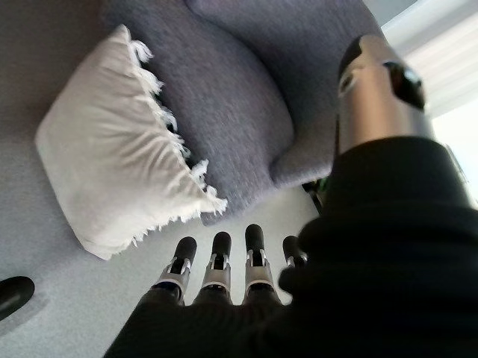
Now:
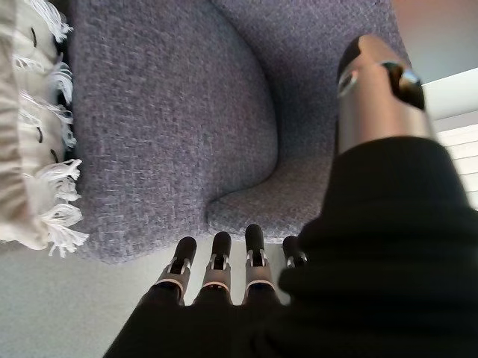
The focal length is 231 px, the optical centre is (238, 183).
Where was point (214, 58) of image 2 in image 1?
[233, 65]
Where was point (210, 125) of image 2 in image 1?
[251, 115]
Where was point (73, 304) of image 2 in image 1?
[193, 273]
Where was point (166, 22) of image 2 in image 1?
[204, 55]
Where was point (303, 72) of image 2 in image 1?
[292, 48]
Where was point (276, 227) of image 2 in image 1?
[324, 164]
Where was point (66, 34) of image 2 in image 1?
[160, 88]
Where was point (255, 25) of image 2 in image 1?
[247, 26]
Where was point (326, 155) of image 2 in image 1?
[331, 107]
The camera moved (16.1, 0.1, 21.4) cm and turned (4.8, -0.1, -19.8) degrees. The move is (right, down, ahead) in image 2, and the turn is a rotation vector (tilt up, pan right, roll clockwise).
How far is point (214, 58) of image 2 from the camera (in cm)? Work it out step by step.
In image 1: (233, 65)
Lens distortion: small
Without the rotation = (233, 65) rotated by (-4.8, 0.1, 19.8) degrees = (269, 93)
Parallax in x = 269 - 214 = 55 px
Pixels from centre = 269 - 238 = 31 px
Depth = (focal length * move right - pixels from centre * move ahead) / parallax = (231 * 16.1 - 31 * 21.4) / 55 = (3719.1 - 663.4) / 55 = 3055.7 / 55 = 55.6 cm
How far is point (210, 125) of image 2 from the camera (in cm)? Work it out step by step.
In image 1: (251, 115)
Lens distortion: small
Without the rotation = (251, 115) rotated by (-4.8, 0.1, 19.8) degrees = (270, 143)
Parallax in x = 270 - 210 = 60 px
Pixels from centre = 270 - 238 = 32 px
Depth = (focal length * move right - pixels from centre * move ahead) / parallax = (231 * 16.1 - 32 * 21.4) / 60 = (3719.1 - 684.8) / 60 = 3034.3 / 60 = 50.6 cm
